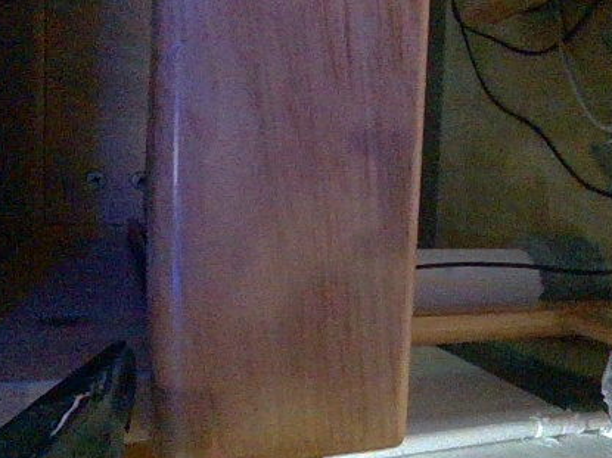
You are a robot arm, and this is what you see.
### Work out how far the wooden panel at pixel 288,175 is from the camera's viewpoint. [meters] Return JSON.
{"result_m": 0.091}

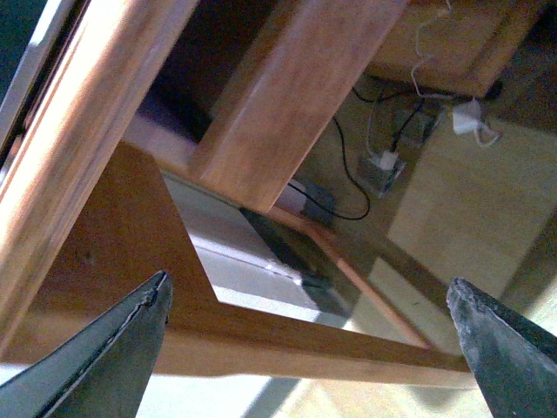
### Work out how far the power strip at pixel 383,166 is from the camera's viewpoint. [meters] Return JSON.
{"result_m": 0.941}

